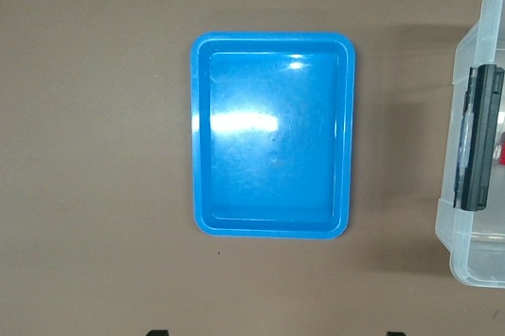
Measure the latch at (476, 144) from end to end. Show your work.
Real size ≈ 17.8 cm
Edge pixels: (467, 210), (487, 64)
Size in pixels = √((487 − 467)² + (210 − 64)²) = 147 px
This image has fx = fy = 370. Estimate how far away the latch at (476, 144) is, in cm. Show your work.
Distance from the camera = focal length × real size ÷ size in pixels = 370 × 17.8 ÷ 147 = 44.8 cm
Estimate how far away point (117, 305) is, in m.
0.703
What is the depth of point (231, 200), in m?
0.656
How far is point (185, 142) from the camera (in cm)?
64.1
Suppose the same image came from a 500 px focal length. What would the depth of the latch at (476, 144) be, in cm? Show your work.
Distance from the camera = focal length × real size ÷ size in pixels = 500 × 17.8 ÷ 147 = 60.5 cm
